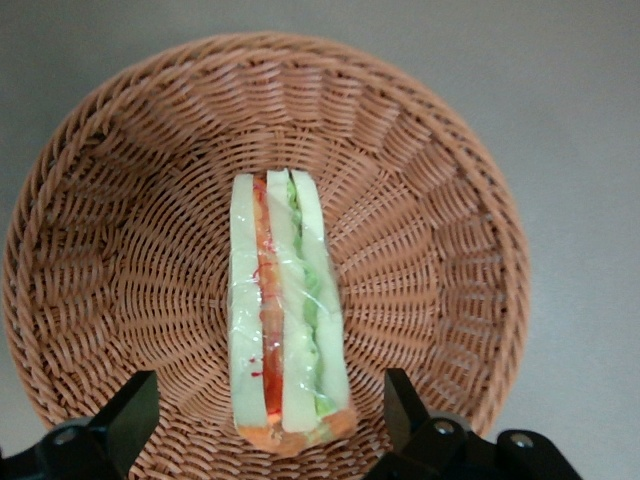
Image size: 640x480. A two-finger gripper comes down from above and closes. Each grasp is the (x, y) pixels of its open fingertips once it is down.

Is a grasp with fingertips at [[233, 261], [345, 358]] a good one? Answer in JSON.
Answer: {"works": false, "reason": "finger_hits_object"}

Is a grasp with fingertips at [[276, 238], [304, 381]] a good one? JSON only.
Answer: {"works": false, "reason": "finger_hits_object"}

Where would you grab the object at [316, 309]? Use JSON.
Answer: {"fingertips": [[216, 319], [364, 301]]}

